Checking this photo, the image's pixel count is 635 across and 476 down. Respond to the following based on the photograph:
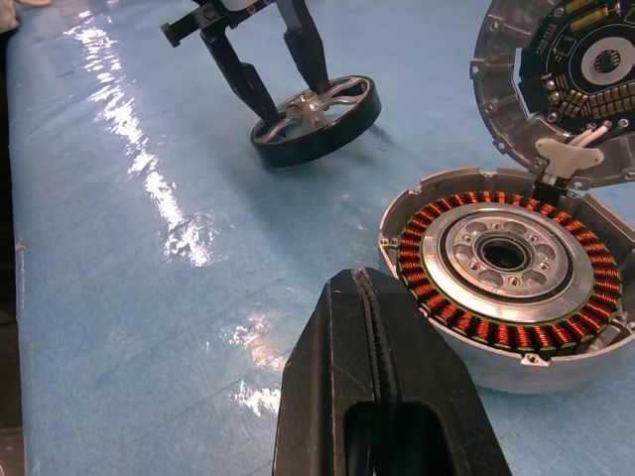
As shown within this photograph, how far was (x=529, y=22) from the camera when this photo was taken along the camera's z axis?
0.485ft

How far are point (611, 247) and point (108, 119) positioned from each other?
1.194 ft

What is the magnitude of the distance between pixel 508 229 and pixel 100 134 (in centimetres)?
31.2

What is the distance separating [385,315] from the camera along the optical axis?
0.07 metres

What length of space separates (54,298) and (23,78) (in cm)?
36.4

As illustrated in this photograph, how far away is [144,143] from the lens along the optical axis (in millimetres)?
301

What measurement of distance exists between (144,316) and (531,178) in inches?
7.55

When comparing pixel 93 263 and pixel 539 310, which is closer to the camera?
pixel 539 310

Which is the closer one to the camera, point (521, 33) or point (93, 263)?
point (521, 33)

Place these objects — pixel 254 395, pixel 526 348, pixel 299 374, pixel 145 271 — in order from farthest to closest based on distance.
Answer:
1. pixel 145 271
2. pixel 254 395
3. pixel 526 348
4. pixel 299 374

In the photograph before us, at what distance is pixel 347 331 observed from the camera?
0.231 ft

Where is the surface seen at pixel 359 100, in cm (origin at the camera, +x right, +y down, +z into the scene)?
(2.8, -8.1, 22.9)

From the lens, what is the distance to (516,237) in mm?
157

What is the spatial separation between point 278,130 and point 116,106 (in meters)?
0.20

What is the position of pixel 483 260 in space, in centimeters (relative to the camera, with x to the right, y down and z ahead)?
(6.7, 0.9, 15.2)

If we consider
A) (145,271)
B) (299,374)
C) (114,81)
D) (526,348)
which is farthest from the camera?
(114,81)

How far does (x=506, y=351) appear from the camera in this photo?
12.6 centimetres

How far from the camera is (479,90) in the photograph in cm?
17.2

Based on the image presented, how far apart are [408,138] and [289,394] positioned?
0.23 meters

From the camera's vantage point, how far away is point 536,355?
119 mm

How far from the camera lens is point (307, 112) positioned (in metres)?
0.24

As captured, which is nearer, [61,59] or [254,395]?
[254,395]

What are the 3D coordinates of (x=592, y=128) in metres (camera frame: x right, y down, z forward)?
(0.112, -0.044, 0.154)
